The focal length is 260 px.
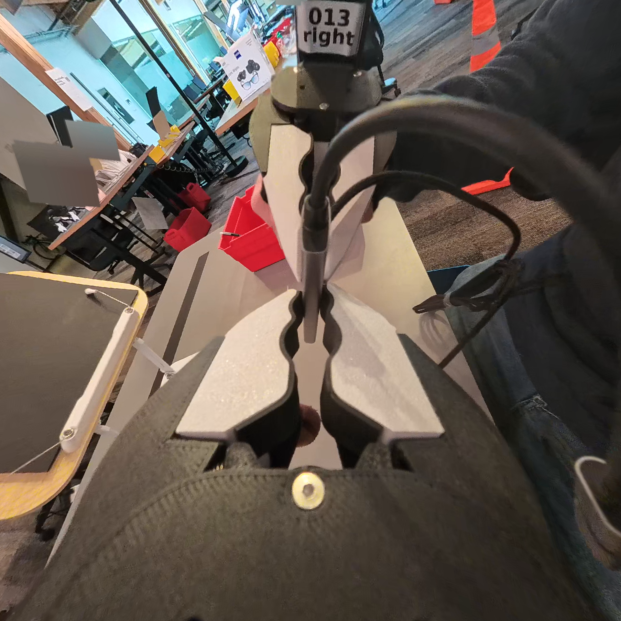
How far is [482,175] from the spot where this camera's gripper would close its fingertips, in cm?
27.1

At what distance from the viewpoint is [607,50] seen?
215mm

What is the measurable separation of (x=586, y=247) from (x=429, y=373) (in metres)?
0.266

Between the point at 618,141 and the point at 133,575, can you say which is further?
the point at 618,141

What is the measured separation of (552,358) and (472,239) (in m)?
1.117

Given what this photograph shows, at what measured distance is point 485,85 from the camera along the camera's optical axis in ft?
0.823

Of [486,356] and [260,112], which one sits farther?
[486,356]

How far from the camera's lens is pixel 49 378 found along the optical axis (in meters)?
0.346

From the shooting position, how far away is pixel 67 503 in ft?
4.779

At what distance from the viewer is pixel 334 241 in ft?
0.444

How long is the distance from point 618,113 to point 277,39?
250.7cm

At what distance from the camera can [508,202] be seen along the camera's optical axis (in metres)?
1.204

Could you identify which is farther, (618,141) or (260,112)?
(618,141)

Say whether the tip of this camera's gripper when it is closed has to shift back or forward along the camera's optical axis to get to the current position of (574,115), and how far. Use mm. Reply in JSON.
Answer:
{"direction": "forward", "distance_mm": 106}

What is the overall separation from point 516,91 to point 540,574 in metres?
0.363

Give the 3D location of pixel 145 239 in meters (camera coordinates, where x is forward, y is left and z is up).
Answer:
(4.150, 2.625, 1.131)

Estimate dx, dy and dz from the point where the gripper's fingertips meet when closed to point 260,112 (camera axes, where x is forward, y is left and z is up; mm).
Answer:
(23, 32, 116)

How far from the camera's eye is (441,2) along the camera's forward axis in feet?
10.247

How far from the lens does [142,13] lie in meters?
4.880

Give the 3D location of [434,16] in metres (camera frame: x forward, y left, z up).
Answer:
(3.027, -1.441, 3.411)

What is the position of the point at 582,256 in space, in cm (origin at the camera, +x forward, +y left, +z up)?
(23.3, -24.4, 4.8)

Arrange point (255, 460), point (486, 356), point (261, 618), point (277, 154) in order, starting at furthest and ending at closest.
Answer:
point (486, 356), point (277, 154), point (255, 460), point (261, 618)

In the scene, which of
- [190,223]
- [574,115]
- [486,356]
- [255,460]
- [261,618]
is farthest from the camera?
[190,223]

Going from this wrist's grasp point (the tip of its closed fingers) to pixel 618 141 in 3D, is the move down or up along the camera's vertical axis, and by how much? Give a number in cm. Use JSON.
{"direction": "up", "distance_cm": 15.2}

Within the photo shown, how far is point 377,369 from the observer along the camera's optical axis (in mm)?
79
